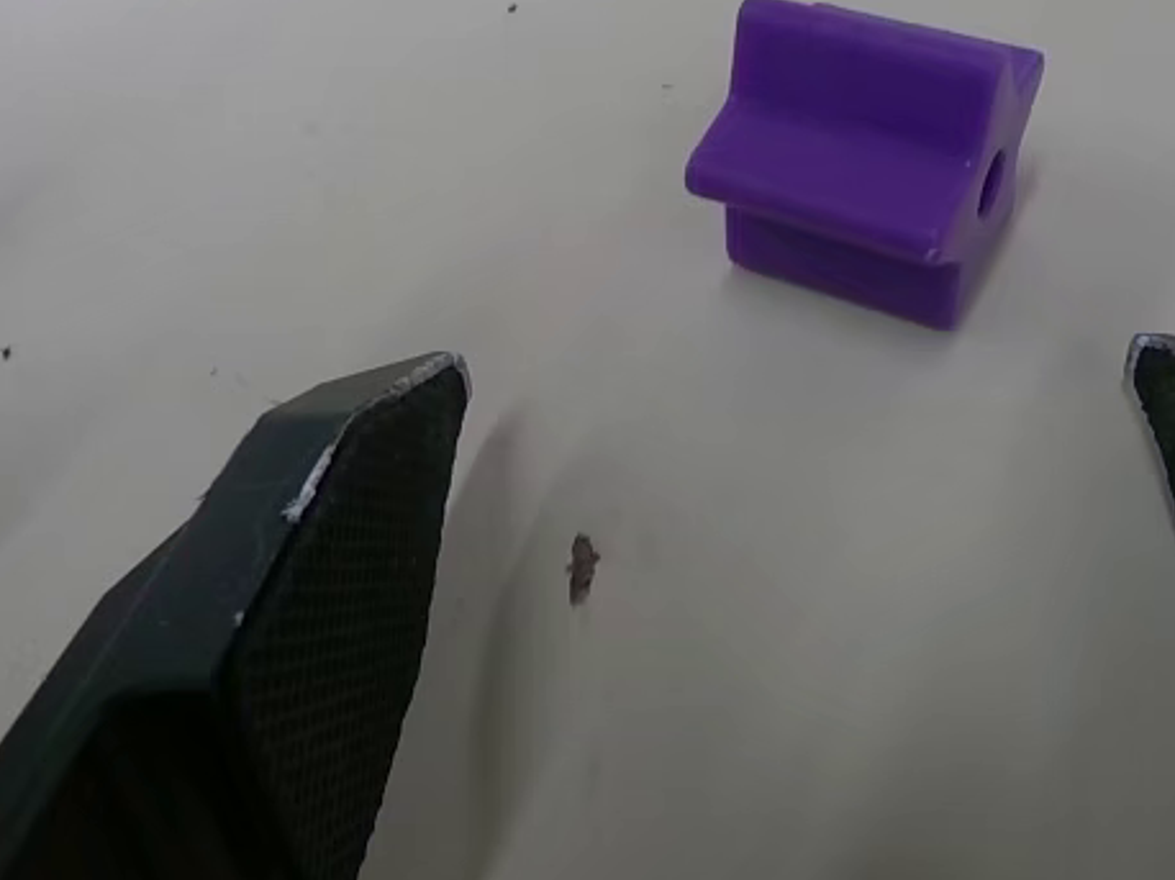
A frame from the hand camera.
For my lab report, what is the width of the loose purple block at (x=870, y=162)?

Approx. 1.4 inches

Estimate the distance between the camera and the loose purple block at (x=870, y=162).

Approx. 4.0 inches

